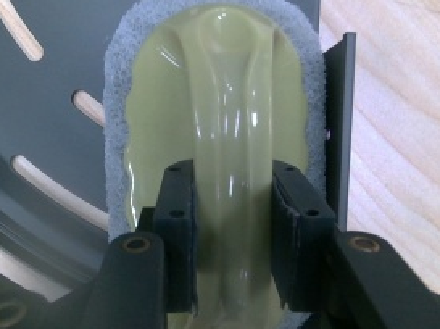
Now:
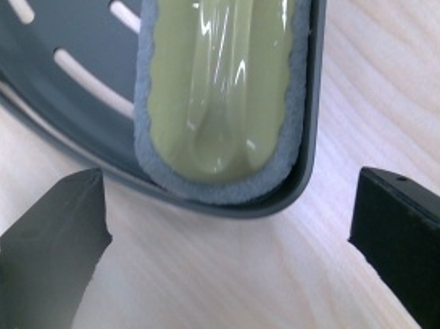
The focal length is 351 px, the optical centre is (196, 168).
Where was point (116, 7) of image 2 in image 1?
[82, 99]
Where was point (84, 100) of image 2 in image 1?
[55, 215]
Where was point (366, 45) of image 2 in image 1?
[392, 129]
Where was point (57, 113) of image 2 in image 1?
[24, 232]
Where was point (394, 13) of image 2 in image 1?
[426, 87]
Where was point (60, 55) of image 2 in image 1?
[19, 163]
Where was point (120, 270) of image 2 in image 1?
out of view
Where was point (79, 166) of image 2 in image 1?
[58, 290]
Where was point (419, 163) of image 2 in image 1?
out of view
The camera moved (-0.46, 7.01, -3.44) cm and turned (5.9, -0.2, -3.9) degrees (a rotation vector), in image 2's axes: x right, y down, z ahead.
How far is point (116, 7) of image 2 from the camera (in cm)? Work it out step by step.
Match in image 1: (82, 99)
Lens distortion: small
Without the rotation = (82, 99) rotated by (-5.9, 0.2, 3.9) degrees = (89, 129)
Parallax in y = 129 - 7 = 122 px
Pixels from centre = 129 - 168 = -39 px
Depth = (focal length * move down - pixels from centre * move ahead) / parallax = (351 * 7.01 - (-39) * (-3.44)) / 122 = (2460.51 - 134.16) / 122 = 2326.35 / 122 = 19.1 cm
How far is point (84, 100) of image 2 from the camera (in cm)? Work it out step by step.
Match in image 1: (55, 215)
Lens distortion: small
Without the rotation = (55, 215) rotated by (-5.9, 0.2, 3.9) degrees = (50, 242)
Parallax in y = 242 - 100 = 142 px
Pixels from centre = 242 - 168 = 74 px
Depth = (focal length * move down - pixels from centre * move ahead) / parallax = (351 * 7.01 - 74 * (-3.44)) / 142 = (2460.51 - (-254.56)) / 142 = 2715.07 / 142 = 19.1 cm
